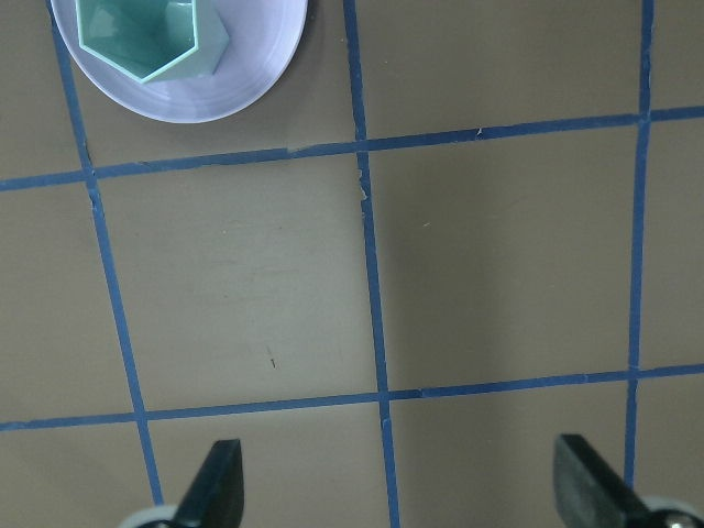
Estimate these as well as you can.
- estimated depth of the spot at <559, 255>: 46.3 cm.
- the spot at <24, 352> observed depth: 49.4 cm.
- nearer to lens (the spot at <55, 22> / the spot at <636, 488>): The spot at <55, 22>.
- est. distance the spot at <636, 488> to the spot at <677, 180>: 31.2 cm.
